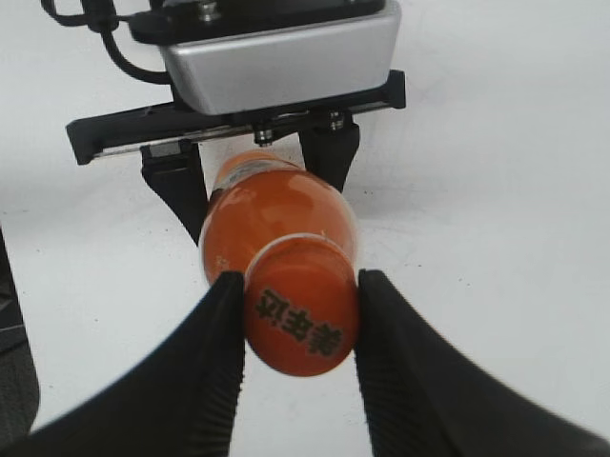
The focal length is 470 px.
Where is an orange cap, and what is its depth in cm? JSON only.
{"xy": [301, 318], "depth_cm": 10.7}
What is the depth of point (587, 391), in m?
0.42
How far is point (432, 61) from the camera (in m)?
0.36
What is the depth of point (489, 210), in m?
0.38
